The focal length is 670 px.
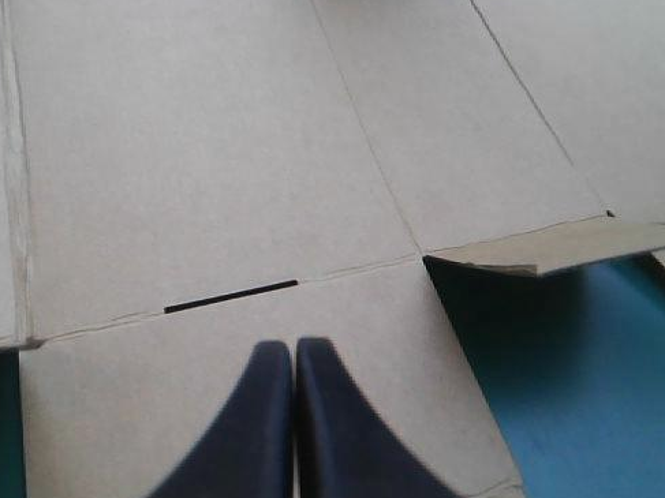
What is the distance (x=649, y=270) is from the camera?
1.111ft

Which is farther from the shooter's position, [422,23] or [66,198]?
[422,23]

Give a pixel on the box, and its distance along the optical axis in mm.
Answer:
(198, 123), 360 mm

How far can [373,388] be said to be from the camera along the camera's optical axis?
28.5cm

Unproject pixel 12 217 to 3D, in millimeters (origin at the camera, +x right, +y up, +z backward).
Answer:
(-150, 15, -310)

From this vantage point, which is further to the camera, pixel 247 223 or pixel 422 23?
pixel 422 23

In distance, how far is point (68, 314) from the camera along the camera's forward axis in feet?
0.937

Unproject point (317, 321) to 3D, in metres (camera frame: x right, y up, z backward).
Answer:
(-0.007, -0.032, -0.299)

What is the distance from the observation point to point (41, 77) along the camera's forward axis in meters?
0.365

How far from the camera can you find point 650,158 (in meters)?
0.384

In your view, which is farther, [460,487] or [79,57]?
[79,57]

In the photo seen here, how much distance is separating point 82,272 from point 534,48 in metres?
0.306

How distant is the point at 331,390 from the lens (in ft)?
0.319

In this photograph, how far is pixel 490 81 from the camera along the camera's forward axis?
16.05 inches

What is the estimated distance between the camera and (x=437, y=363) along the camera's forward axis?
0.968ft

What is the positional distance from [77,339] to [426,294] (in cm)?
15.5

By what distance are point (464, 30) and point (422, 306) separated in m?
0.212

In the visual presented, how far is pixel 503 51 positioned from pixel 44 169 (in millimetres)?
282
